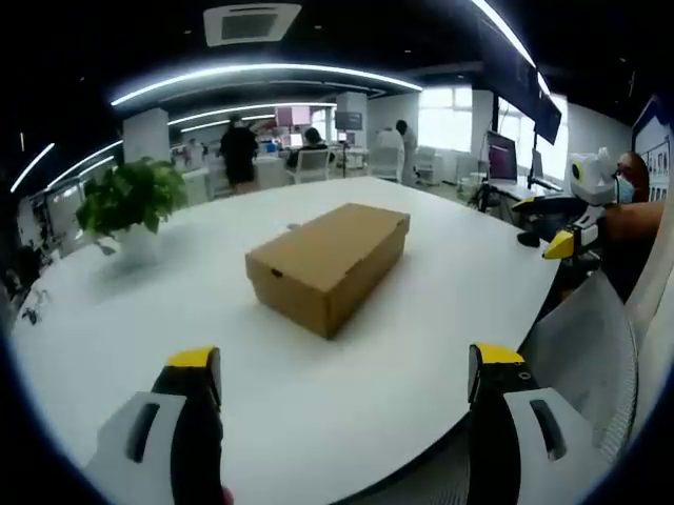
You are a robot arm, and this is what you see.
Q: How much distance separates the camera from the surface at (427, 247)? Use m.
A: 0.517
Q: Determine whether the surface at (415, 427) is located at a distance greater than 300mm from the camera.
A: No.
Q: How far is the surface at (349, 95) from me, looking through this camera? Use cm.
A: 544.0
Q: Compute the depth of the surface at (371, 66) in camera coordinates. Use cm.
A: 356.9
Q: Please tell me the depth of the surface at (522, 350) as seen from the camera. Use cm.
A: 23.2
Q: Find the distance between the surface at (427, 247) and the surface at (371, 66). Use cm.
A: 501.7
